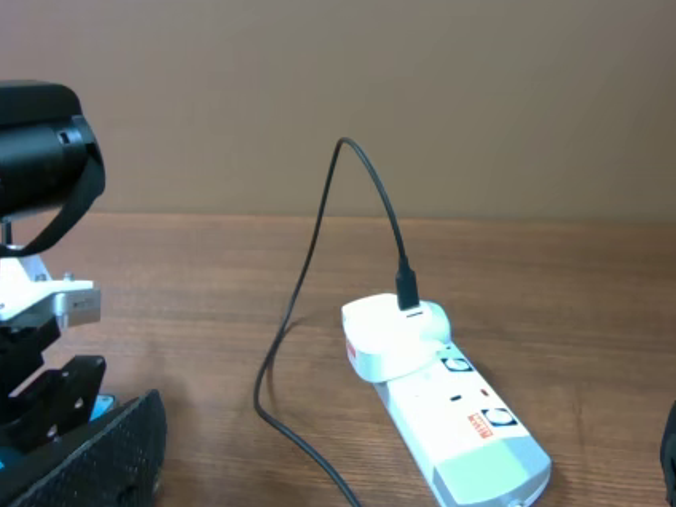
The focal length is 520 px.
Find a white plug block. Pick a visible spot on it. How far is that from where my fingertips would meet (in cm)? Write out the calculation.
Where the fingertips would meet: pixel (413, 424), depth ≈ 9.5 cm
White plug block: pixel (396, 338), depth ≈ 33.6 cm
Forward = object depth - fingertip depth = 33.6 - 9.5 = 24.1 cm
Right of the fingertips ≈ -1.2 cm
Down from the fingertips ≈ 3.3 cm
Total distance = √(forward² + right² + down²) = √(24.1² + (-1.2)² + 3.3²) = 24.4 cm
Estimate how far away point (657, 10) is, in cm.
52.6
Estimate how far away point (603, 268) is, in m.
0.52
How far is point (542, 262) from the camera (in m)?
0.54
